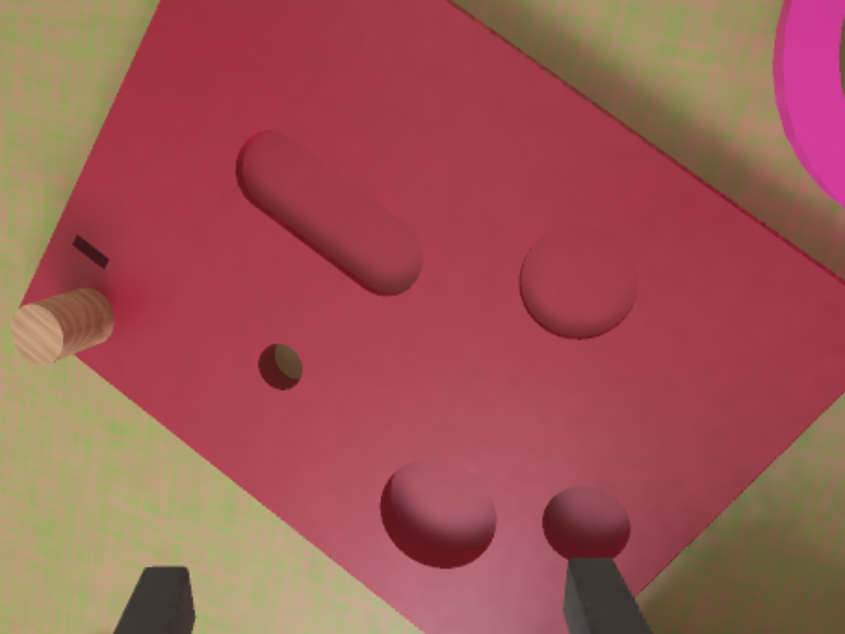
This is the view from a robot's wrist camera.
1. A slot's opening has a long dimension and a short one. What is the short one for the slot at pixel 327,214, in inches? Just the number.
0.9
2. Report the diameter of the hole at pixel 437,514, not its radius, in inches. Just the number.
1.5
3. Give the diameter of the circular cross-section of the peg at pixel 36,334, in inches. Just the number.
0.8
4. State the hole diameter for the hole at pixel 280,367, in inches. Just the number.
0.6
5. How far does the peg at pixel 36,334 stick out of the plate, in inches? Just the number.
1.1
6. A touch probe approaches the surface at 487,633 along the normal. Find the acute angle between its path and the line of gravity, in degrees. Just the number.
0
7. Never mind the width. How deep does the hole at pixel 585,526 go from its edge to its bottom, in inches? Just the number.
0.5
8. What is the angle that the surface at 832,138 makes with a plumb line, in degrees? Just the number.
90
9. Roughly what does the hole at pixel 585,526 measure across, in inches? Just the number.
1.0
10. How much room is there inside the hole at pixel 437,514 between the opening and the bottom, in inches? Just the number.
0.5
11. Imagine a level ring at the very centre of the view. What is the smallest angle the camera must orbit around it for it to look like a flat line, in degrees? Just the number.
71
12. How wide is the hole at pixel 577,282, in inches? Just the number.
1.3
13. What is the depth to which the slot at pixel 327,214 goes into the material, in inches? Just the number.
0.2
